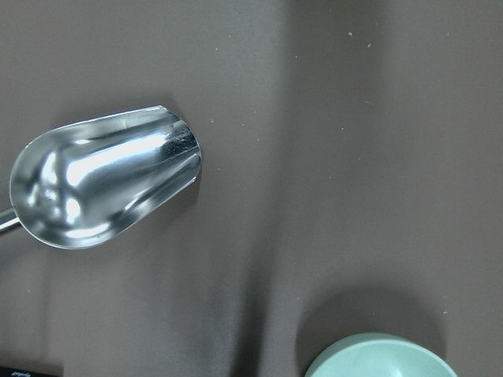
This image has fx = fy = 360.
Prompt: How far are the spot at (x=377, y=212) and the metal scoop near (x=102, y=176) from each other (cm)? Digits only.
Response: 24

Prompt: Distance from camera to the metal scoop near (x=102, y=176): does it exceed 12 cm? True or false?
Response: True

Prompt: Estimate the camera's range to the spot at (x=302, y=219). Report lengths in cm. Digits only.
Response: 33

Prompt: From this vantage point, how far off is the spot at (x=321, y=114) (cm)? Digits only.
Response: 32

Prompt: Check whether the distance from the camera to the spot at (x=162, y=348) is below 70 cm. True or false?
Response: True

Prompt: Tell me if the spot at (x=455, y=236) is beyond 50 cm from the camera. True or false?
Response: False

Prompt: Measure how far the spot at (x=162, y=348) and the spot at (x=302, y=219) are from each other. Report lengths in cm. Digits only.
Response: 17

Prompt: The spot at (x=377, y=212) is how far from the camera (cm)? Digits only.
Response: 32

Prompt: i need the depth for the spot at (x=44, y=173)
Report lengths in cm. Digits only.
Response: 30

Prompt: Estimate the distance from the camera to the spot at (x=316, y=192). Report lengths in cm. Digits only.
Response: 32

